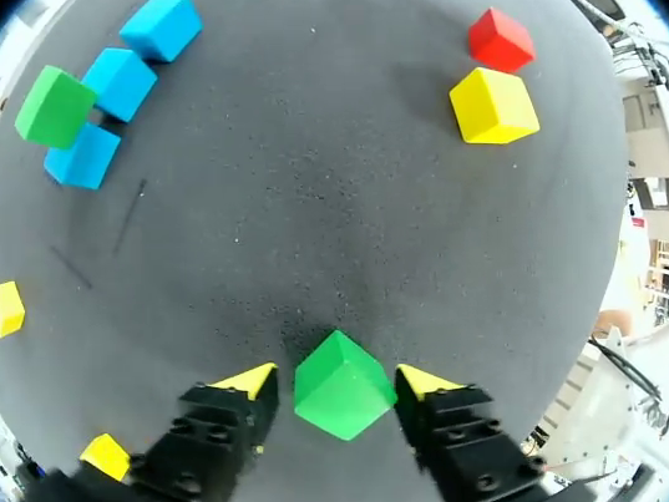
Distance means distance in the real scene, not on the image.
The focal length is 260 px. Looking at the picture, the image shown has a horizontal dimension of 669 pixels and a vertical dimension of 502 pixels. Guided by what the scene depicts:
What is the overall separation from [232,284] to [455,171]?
116 mm

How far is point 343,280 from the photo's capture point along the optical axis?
0.366 ft

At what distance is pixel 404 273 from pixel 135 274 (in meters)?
0.129

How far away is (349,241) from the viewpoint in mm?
111

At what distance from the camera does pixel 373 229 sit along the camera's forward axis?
111 mm

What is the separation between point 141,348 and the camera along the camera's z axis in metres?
0.102

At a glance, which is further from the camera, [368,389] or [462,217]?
[462,217]

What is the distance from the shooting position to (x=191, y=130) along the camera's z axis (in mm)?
99

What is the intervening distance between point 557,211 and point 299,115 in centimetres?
16.5

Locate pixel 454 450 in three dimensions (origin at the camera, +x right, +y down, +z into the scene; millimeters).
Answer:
(32, 53, 49)

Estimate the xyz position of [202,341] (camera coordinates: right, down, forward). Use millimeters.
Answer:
(-62, 42, 106)

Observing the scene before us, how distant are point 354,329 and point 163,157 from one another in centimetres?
12.1

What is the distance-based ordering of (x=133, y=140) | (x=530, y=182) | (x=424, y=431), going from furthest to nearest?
(x=530, y=182), (x=133, y=140), (x=424, y=431)

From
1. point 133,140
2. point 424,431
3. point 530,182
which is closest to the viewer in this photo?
point 424,431

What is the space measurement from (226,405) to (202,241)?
69 millimetres

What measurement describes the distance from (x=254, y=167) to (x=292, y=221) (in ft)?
0.094

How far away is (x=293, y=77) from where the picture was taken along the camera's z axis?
0.103 m

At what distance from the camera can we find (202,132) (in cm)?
10.0

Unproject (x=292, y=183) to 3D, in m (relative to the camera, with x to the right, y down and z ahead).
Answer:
(-0.018, -0.028, 0.107)

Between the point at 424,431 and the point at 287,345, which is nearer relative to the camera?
the point at 424,431

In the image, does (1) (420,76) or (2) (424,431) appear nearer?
(2) (424,431)

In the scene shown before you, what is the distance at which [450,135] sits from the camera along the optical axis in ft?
0.370

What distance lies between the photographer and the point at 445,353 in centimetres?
12.0
